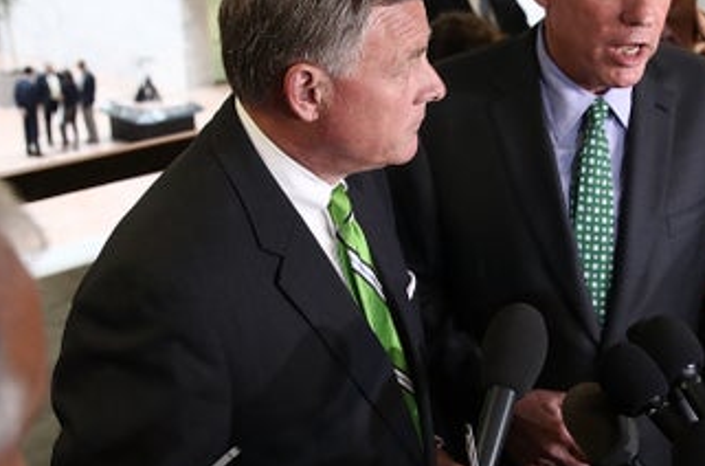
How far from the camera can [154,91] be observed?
19218 millimetres

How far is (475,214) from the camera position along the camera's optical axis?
6.49 ft

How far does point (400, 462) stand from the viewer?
1637 millimetres

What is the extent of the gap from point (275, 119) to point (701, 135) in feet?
2.89

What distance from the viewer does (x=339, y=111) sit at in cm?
155

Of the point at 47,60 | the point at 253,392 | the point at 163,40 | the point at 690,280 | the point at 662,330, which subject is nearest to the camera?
the point at 662,330

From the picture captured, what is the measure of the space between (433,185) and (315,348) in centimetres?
60

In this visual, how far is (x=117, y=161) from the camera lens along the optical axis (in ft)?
10.3

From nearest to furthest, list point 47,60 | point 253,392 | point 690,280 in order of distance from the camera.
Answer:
point 253,392 < point 690,280 < point 47,60

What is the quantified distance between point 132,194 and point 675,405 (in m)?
9.29

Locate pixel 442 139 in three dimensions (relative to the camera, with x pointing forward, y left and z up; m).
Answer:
(2.03, -0.18, 0.18)

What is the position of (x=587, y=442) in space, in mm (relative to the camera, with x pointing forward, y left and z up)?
(1291, -298, -267)

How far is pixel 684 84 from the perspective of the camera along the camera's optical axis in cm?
201

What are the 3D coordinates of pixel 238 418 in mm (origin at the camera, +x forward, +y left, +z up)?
(1525, 164, -270)

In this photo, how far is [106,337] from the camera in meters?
1.44

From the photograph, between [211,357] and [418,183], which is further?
[418,183]

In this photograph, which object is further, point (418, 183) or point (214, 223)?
point (418, 183)

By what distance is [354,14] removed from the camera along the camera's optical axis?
155cm

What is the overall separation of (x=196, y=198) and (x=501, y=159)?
677mm

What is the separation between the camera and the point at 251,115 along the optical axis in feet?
5.30

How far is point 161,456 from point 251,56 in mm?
589

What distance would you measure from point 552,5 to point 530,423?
801 mm
